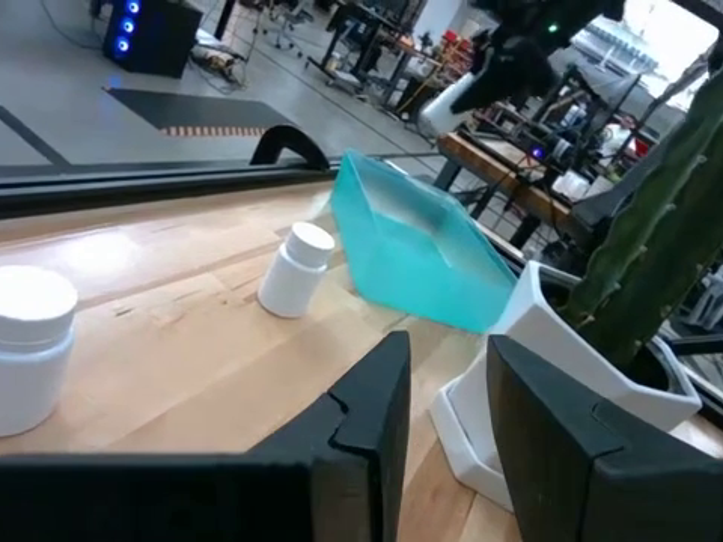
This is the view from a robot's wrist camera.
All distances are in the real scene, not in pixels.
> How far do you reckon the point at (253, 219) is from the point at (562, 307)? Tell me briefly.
Close to 330 mm.
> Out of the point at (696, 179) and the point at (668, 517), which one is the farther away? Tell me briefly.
The point at (696, 179), by depth.
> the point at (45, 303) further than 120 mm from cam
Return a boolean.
True
